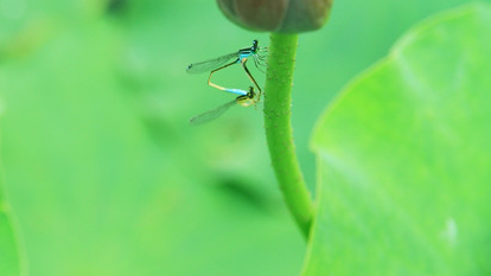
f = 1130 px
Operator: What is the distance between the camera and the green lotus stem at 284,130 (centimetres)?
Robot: 29.0
